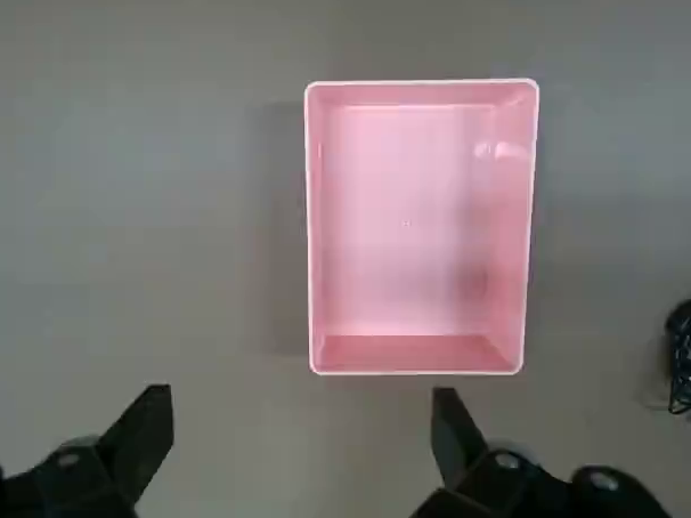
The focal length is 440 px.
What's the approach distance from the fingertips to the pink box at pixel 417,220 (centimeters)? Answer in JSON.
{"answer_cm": 43.2}
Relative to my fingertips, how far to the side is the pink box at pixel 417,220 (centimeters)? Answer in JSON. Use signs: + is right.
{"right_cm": 11.8}
